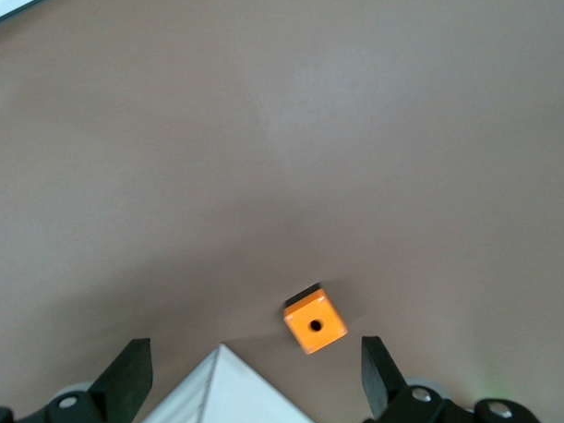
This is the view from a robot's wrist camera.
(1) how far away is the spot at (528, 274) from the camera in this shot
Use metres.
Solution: 0.619
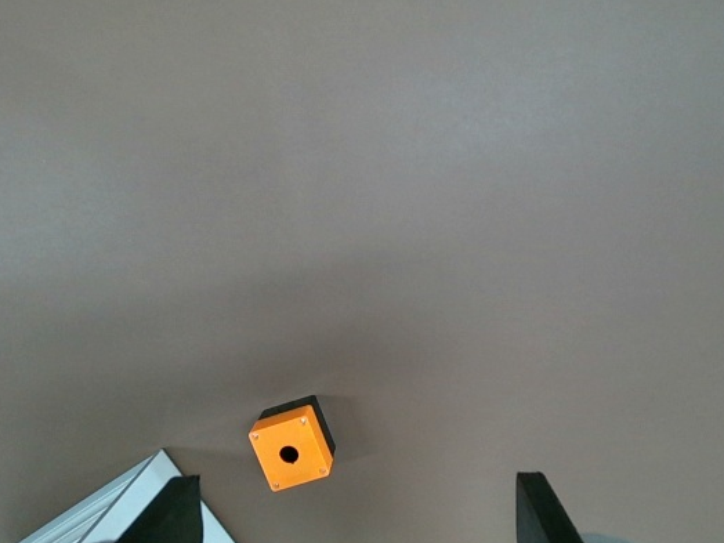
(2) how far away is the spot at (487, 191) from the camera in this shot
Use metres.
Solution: 0.597
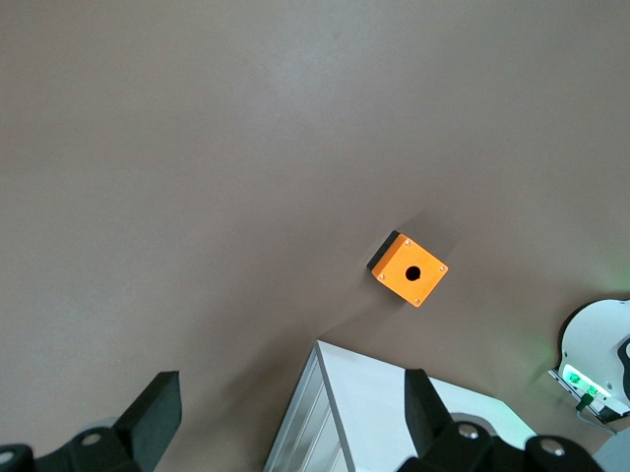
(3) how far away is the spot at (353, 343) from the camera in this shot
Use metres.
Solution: 0.604
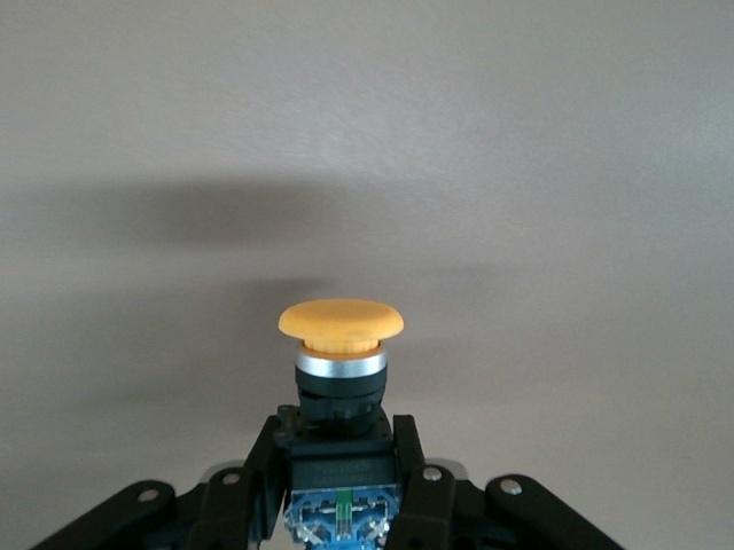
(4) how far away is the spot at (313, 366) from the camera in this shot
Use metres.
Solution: 0.137
